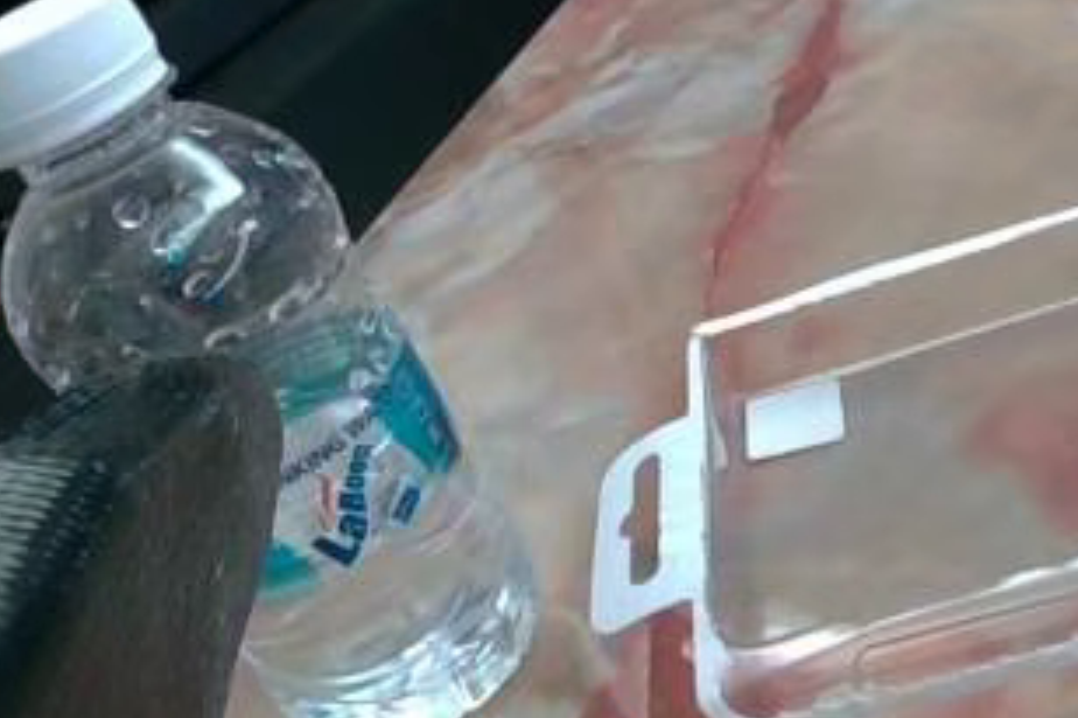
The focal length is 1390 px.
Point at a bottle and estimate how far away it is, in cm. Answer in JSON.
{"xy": [176, 232], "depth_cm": 19.8}
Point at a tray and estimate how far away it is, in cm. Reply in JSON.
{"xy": [908, 495], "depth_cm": 23.5}
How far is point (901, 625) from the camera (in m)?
0.213
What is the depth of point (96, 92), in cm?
19.1
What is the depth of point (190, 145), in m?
0.201
